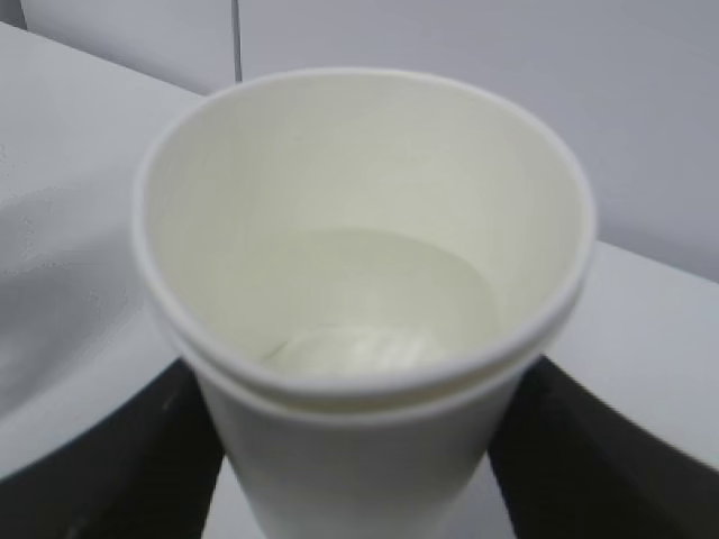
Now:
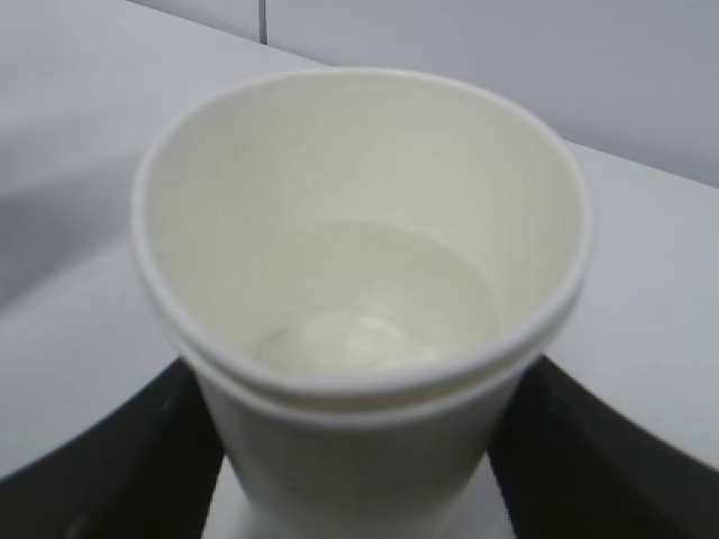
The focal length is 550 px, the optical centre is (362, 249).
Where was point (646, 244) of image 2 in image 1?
[587, 316]
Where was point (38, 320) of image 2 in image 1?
[36, 419]
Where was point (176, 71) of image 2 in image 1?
[157, 132]
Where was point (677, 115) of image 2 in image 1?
[622, 180]
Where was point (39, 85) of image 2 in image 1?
[25, 154]
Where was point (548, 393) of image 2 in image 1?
on the gripper
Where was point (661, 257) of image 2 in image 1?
[599, 330]
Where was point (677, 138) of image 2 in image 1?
[623, 201]
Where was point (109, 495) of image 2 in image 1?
on the gripper
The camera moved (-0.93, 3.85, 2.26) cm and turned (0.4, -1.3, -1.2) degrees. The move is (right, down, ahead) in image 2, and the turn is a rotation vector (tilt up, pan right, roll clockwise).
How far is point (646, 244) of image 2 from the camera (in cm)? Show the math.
Same point in image 1: (587, 316)
Lens distortion: small
With the camera's turn undone = (587, 316) rotated by (-0.4, 1.3, 1.2) degrees = (600, 325)
Disparity in y = 325 - 244 = 81 px
Pixels from centre = 325 - 249 = 76 px
Depth = (focal length * move down - pixels from centre * move ahead) / disparity = (550 * 3.85 - 76 * 2.26) / 81 = (2117.5 - 171.76) / 81 = 1945.74 / 81 = 24.0 cm
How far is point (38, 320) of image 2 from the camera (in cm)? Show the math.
Same point in image 1: (36, 419)
Lens distortion: small
With the camera's turn undone = (36, 419) rotated by (-0.4, 1.3, 1.2) degrees = (49, 414)
Disparity in y = 414 - 320 = 94 px
Pixels from centre = 414 - 249 = 165 px
Depth = (focal length * move down - pixels from centre * move ahead) / disparity = (550 * 3.85 - 165 * 2.26) / 94 = (2117.5 - 372.9) / 94 = 1744.6 / 94 = 18.6 cm
